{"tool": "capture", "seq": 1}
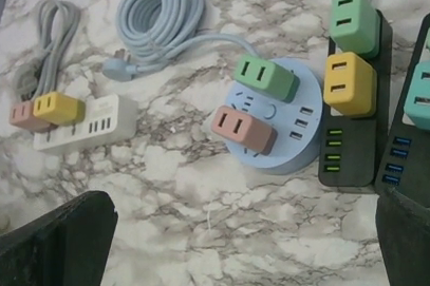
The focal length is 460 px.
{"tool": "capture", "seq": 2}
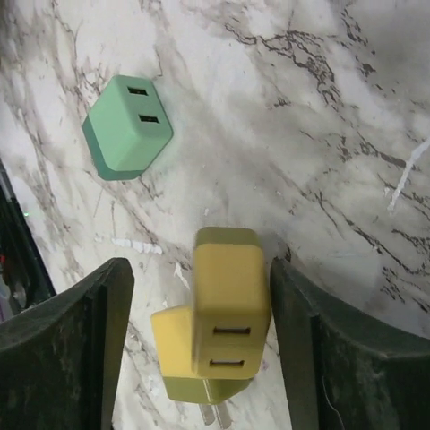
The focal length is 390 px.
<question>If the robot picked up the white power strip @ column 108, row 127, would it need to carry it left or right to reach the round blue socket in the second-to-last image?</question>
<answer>right</answer>
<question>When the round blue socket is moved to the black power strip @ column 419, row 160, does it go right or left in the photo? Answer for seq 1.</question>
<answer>right</answer>
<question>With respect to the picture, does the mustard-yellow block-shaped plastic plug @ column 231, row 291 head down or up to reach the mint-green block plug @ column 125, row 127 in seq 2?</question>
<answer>up</answer>
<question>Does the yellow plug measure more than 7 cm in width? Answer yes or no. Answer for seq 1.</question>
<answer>No</answer>
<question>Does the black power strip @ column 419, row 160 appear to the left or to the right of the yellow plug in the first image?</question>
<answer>right</answer>
